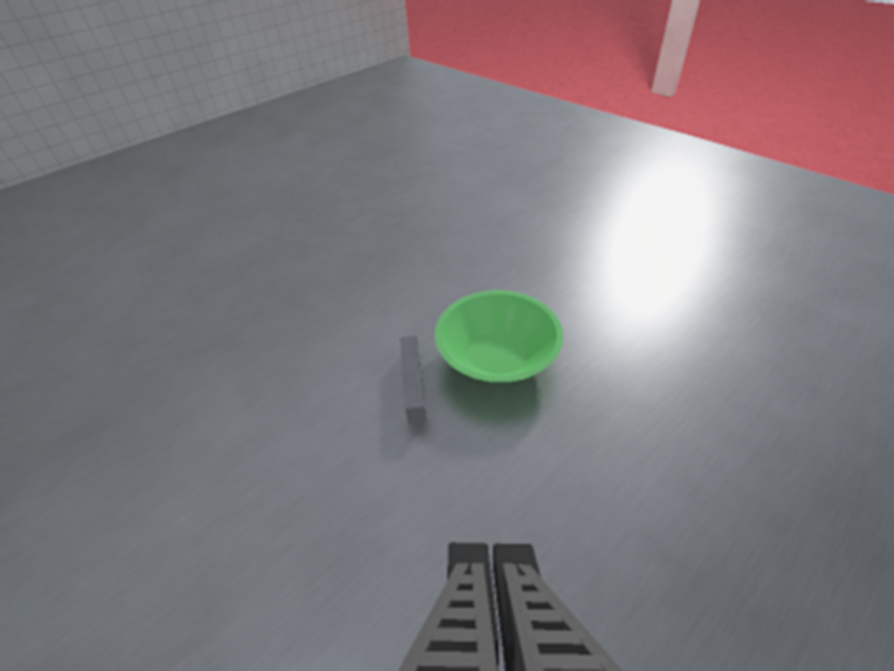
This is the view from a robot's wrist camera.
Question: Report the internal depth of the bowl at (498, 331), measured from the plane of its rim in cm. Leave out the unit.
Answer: 2.1

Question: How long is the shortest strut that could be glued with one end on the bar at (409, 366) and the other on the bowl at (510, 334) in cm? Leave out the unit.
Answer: 1.5

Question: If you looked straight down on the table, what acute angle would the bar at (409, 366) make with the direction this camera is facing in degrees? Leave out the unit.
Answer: 3

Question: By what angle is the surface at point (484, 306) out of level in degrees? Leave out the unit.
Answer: 50

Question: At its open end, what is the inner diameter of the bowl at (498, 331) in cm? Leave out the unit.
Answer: 7.8

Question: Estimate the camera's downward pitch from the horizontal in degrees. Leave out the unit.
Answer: 45

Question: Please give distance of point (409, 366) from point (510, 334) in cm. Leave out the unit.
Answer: 8.2

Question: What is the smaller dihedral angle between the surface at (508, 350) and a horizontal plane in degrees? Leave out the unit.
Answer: 0

